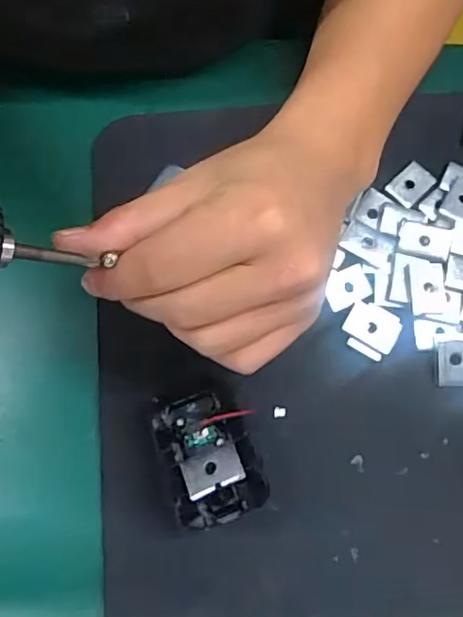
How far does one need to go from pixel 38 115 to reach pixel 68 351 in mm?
143

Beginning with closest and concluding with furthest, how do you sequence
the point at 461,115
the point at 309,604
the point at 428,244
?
the point at 309,604, the point at 428,244, the point at 461,115

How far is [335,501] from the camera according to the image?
29.5 cm

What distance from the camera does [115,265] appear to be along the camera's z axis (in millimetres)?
206

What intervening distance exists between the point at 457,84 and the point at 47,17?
0.861ft

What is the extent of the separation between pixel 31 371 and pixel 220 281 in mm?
162

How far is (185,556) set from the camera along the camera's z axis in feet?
0.953

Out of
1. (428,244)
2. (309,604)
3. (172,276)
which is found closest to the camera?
(172,276)

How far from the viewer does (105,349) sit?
309 mm

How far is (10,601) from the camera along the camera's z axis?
0.280 m

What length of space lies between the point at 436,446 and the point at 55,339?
0.217 metres

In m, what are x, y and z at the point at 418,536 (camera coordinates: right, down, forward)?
(0.095, 0.114, 0.290)

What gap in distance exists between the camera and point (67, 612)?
0.909ft

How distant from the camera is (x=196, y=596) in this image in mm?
283

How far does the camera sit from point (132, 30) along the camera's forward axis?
287 mm

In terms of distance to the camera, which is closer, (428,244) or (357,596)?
(357,596)

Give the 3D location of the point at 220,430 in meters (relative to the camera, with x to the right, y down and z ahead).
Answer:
(-0.006, 0.061, 0.289)

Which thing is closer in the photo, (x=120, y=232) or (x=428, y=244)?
(x=120, y=232)

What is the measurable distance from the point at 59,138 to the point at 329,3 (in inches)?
7.00

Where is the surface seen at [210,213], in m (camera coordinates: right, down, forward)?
(-0.008, -0.034, 0.193)

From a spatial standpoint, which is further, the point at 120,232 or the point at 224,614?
the point at 224,614

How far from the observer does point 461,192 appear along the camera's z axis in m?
0.329

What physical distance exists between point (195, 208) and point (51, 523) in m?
0.190
